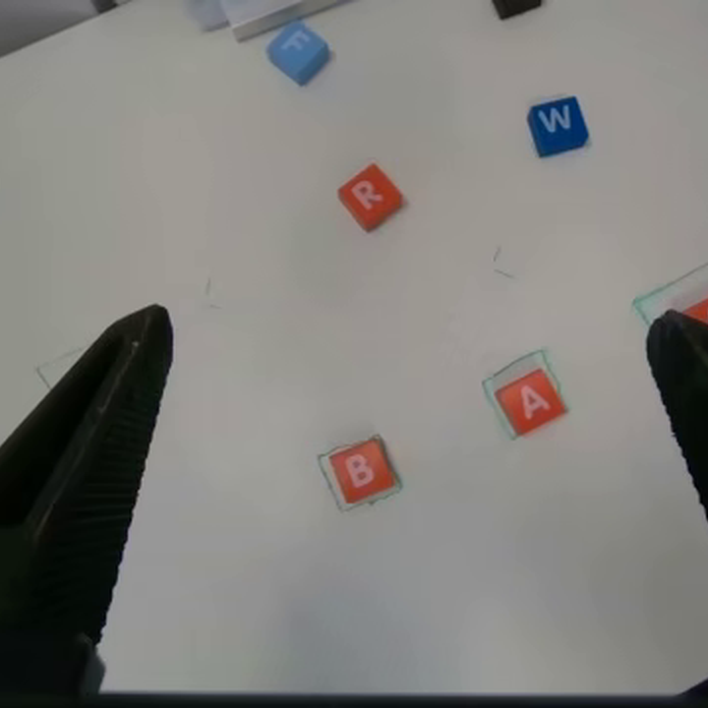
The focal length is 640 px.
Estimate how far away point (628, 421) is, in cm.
38.0
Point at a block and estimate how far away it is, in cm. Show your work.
Location: (295, 50)
Opposite edges: (278, 36), (320, 69)
Apparent size = √((320 - 278)² + (69 - 36)²) = 53 px
Real size ≈ 3.5 cm
Distance = focal length × real size / apparent size = 640 × 3.5 / 53 = 42.3 cm
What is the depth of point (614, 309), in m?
0.393
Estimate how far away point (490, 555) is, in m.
0.371
